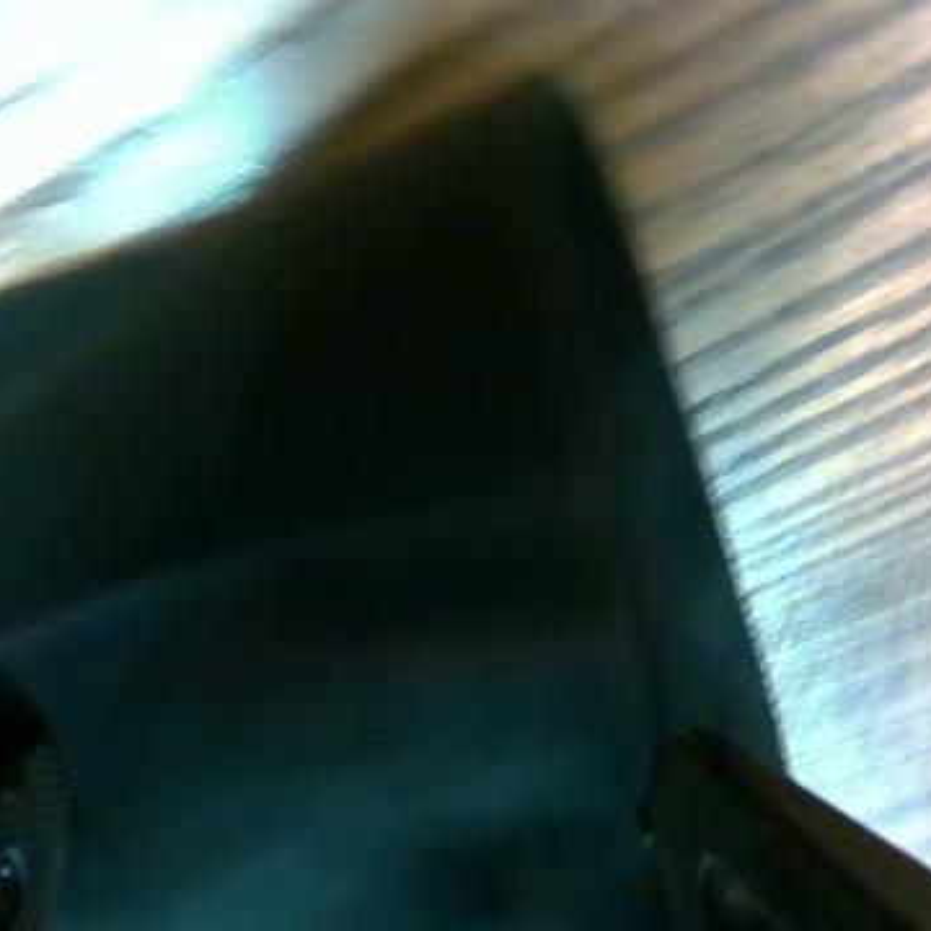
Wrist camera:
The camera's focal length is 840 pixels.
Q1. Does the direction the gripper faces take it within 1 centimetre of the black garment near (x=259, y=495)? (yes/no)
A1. No.

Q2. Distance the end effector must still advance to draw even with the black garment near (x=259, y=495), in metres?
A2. 0.021 metres.

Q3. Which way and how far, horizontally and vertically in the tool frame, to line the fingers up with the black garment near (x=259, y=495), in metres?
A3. Left by 0.012 metres; up by 0.024 metres.

